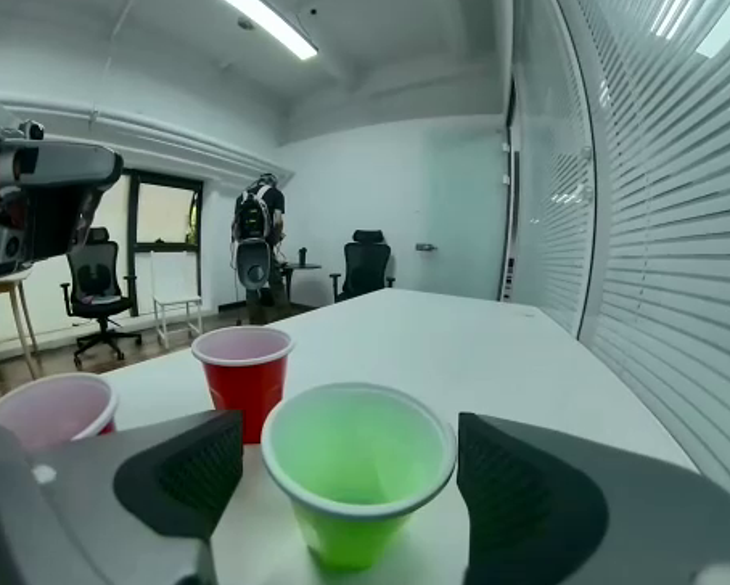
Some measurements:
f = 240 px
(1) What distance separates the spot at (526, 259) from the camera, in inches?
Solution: 46.3
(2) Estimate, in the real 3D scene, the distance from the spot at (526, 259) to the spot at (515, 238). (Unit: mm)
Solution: 1387
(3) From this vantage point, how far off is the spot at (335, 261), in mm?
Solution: 3209
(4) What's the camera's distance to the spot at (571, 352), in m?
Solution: 0.412
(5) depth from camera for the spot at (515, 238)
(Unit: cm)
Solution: 231.1
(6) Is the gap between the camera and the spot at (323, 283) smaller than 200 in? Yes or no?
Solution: yes
